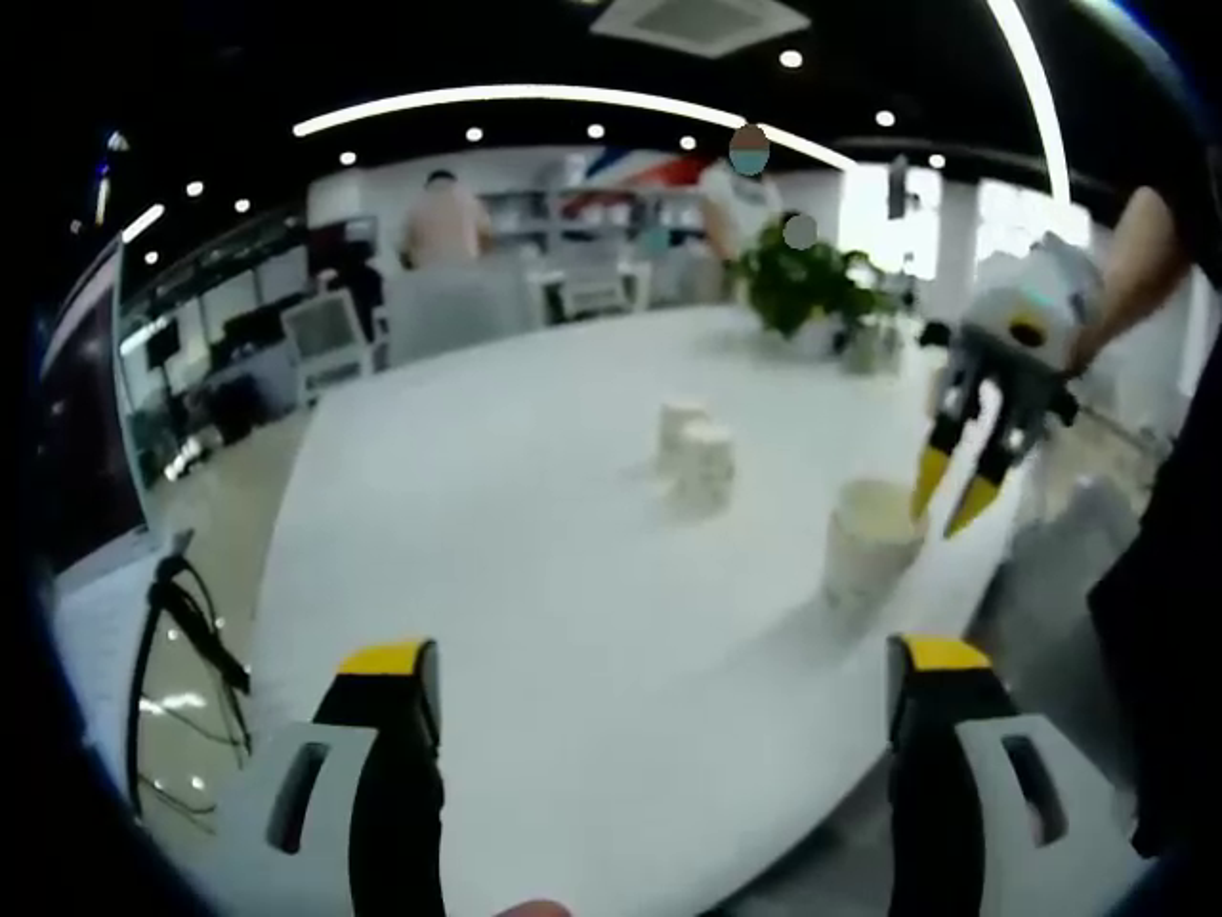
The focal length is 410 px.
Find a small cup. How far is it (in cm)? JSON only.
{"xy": [707, 444], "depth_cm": 37.1}
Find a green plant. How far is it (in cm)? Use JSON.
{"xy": [795, 285], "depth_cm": 72.9}
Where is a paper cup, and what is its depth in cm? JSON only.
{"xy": [875, 539], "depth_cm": 22.5}
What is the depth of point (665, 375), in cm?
77.3
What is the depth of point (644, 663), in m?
0.269
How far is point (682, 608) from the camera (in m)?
0.313
